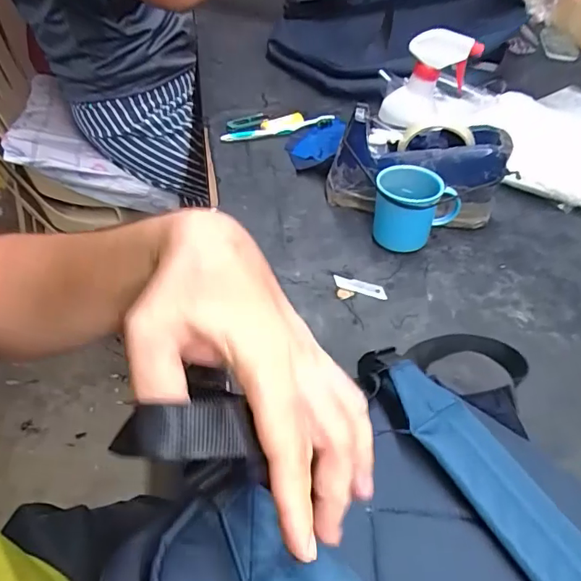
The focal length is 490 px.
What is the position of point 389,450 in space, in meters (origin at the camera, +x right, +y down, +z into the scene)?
(0.072, 0.116, 0.361)

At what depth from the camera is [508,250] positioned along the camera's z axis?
61.4 centimetres

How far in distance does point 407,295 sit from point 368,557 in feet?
0.966

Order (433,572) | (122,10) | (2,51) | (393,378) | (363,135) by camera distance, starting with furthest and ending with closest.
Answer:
(2,51) > (122,10) > (363,135) > (393,378) > (433,572)

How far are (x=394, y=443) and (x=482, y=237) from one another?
36.5cm

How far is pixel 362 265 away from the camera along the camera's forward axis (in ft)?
1.914

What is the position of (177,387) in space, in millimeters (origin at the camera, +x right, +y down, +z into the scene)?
(-56, 48, 246)

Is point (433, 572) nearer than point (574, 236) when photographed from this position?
Yes

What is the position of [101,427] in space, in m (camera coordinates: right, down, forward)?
(-0.493, 0.356, 1.295)

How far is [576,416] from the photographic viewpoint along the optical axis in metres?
0.471

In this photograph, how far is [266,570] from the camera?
0.304 meters

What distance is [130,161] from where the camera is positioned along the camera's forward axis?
0.939 meters

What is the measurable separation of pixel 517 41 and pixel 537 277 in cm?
62.2

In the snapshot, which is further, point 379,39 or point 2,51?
point 2,51

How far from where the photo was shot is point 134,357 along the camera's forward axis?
0.243 m

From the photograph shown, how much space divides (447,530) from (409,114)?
48.0 centimetres

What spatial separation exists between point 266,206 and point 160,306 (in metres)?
0.453

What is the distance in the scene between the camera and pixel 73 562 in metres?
0.435

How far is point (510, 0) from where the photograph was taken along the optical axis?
900 mm

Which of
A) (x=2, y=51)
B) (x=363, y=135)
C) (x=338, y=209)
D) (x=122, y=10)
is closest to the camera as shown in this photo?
(x=363, y=135)

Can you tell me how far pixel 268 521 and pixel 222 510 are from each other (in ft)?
0.100

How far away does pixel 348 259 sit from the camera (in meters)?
0.586

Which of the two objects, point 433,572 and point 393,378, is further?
point 393,378
